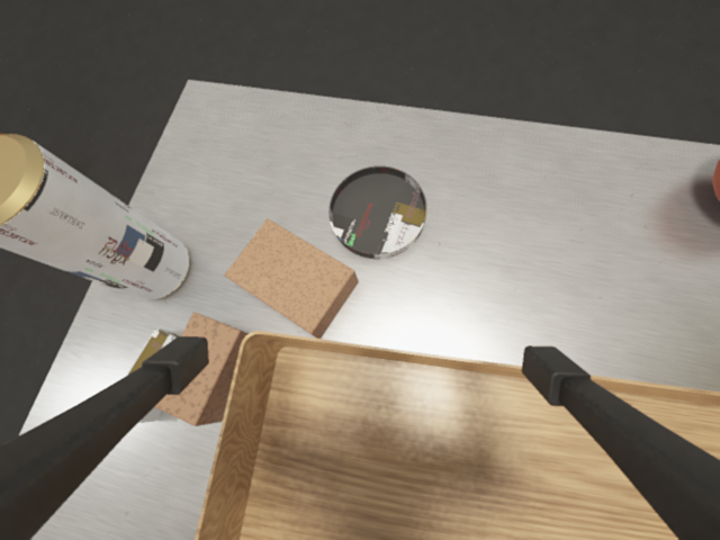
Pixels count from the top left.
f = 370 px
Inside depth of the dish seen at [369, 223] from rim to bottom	0.9 centimetres
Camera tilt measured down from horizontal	71 deg
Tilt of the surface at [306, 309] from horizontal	0 deg
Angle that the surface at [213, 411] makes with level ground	90 deg
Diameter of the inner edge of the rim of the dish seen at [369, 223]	7.3 centimetres
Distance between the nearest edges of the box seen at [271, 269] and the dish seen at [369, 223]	1.7 centimetres
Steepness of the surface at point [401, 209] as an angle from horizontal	0 deg
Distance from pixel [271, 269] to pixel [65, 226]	11.3 centimetres
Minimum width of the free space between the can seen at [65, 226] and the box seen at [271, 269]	4.4 centimetres
